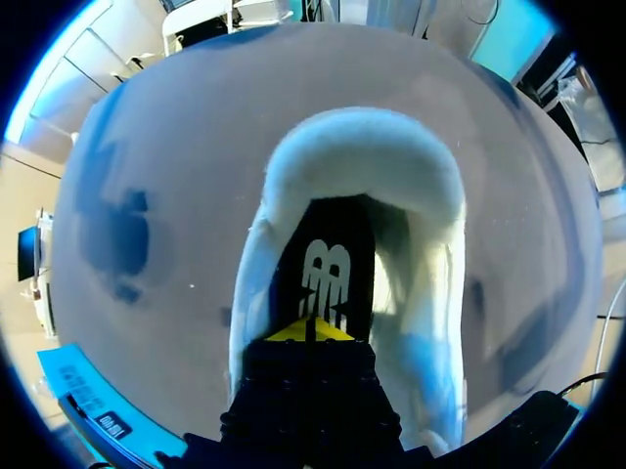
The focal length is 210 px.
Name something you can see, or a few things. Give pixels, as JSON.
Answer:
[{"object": "black insole", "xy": [328, 239]}]

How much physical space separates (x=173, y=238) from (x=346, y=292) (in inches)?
6.29

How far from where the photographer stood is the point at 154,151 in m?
0.178

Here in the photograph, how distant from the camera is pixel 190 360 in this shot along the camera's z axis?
148 millimetres

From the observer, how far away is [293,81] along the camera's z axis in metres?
0.171

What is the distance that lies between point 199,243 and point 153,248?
0.063 meters

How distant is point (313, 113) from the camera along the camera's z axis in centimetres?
16.4

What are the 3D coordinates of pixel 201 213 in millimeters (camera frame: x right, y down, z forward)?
(-95, -23, 162)

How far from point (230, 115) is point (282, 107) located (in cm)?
5.5

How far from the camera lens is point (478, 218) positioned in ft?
0.464

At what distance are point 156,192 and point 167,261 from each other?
3.02 inches

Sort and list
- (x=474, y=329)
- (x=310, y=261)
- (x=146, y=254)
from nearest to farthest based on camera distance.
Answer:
(x=310, y=261)
(x=474, y=329)
(x=146, y=254)

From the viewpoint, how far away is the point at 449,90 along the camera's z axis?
15.8 centimetres

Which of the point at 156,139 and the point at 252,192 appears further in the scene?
the point at 156,139

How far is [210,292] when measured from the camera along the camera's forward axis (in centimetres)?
15.4

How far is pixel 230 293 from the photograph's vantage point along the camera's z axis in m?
0.152

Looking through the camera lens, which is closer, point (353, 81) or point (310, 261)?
point (310, 261)

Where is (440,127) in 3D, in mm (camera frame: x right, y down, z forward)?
(128, -111, 153)
